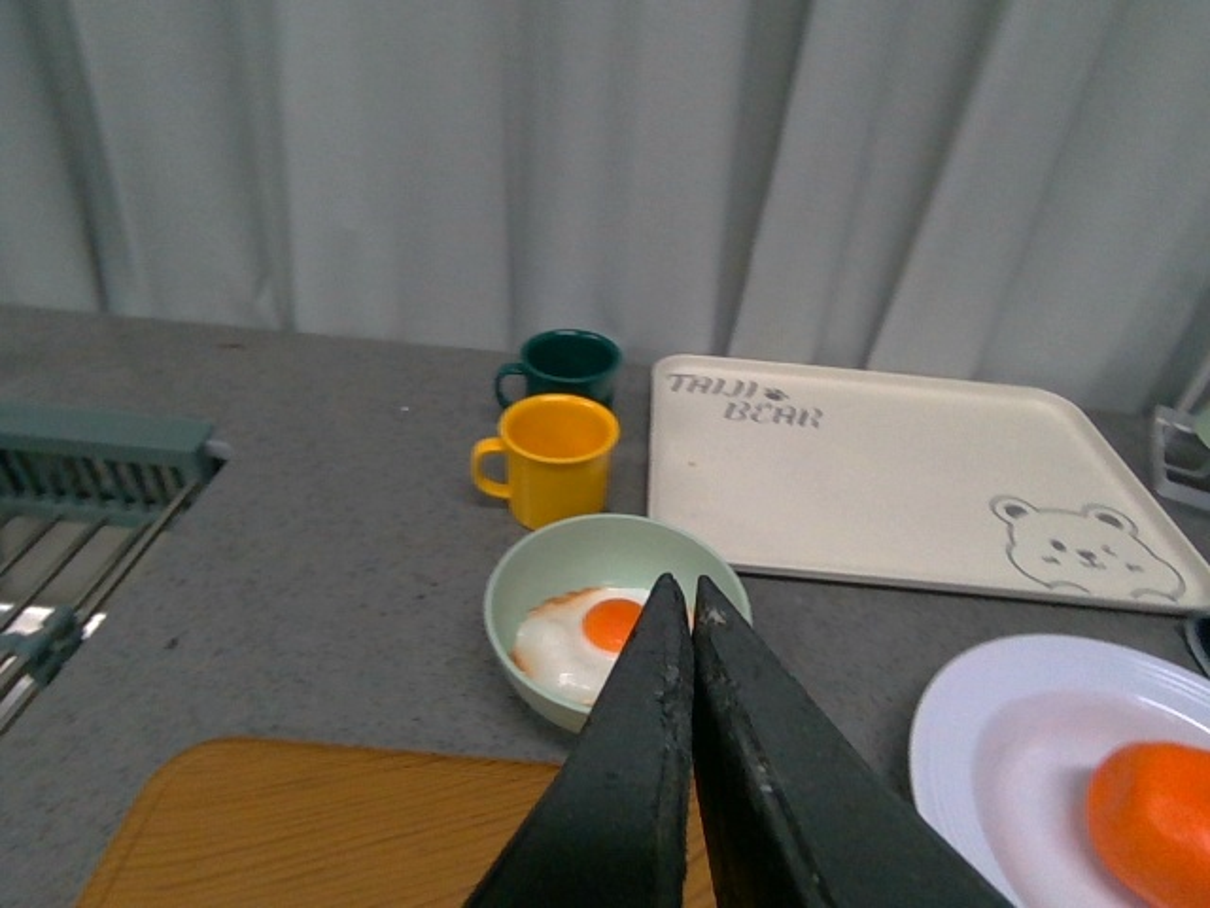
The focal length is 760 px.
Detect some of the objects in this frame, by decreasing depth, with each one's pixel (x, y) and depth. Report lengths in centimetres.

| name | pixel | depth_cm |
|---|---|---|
| dark green mug | [585, 364] | 59.3 |
| green dish rack | [84, 492] | 58.7 |
| cream bear tray | [847, 475] | 58.1 |
| yellow mug | [556, 449] | 51.8 |
| light green bowl | [566, 555] | 43.1 |
| fried egg | [570, 646] | 39.4 |
| white plate | [1008, 738] | 38.1 |
| brown wooden board | [242, 821] | 32.5 |
| orange-red toy vegetable | [1148, 804] | 31.4 |

